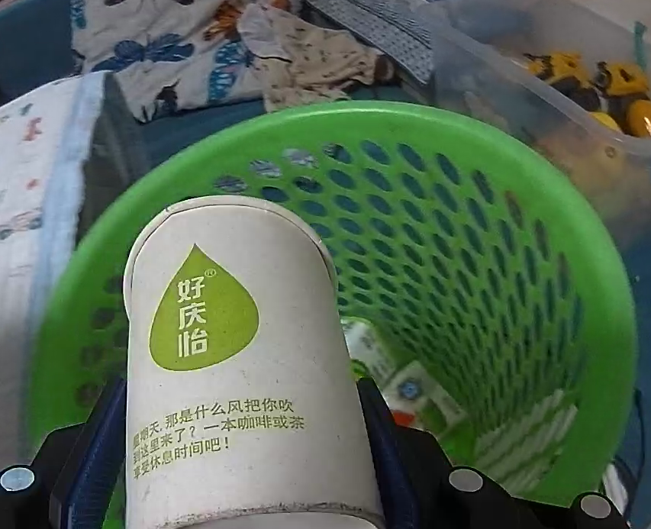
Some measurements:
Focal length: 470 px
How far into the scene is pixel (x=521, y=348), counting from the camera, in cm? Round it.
26
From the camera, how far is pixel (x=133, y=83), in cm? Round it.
97
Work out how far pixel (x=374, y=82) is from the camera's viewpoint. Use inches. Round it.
37
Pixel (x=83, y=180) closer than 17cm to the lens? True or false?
False.
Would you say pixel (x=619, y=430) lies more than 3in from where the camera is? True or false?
True.
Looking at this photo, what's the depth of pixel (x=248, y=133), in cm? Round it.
27
